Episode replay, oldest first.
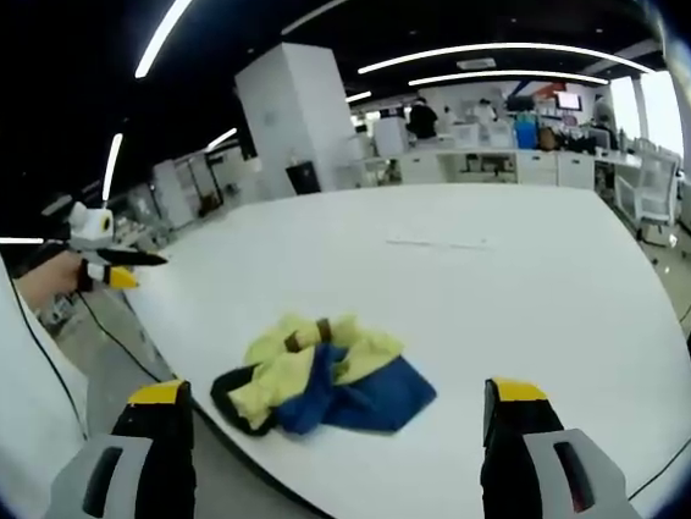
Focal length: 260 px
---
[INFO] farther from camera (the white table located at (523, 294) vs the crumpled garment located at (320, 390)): white table
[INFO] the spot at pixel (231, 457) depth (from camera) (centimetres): 24.5
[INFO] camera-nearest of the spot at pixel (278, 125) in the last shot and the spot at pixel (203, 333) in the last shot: spot at pixel (203, 333) in the last shot
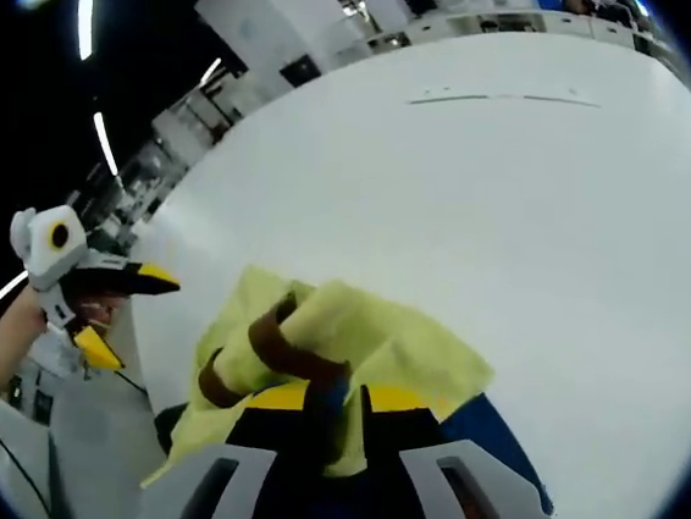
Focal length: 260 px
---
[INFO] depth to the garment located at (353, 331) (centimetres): 14.3
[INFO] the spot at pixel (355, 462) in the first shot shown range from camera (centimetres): 21.3
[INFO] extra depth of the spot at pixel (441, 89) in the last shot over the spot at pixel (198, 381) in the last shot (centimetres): 19.7
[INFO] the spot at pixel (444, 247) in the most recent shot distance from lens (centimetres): 16.9
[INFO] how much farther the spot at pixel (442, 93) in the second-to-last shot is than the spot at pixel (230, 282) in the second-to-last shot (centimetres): 553.4
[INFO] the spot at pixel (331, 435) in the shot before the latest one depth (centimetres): 25.1
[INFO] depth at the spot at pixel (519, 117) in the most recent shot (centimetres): 20.6
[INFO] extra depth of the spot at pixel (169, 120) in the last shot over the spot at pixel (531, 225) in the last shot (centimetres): 410.8
